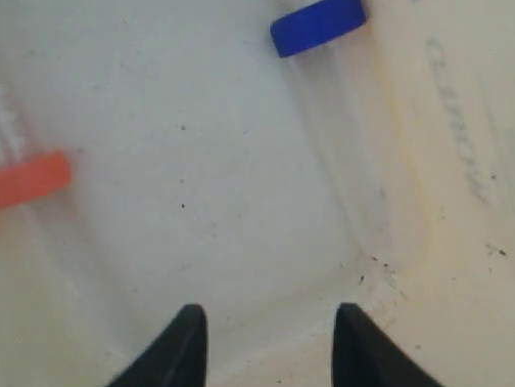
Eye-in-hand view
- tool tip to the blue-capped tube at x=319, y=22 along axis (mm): 87
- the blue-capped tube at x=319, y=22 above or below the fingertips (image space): above
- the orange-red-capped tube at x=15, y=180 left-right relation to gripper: left
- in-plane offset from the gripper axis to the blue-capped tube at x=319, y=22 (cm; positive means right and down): 1.7, -7.1
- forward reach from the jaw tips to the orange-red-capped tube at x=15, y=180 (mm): 76
